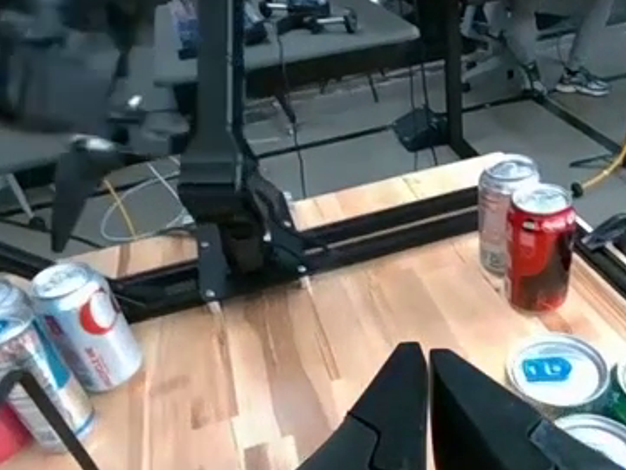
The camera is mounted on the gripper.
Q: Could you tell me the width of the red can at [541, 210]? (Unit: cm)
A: 6.2
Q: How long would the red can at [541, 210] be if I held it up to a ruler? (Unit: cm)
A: 13.0
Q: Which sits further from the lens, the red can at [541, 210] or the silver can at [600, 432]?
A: red can
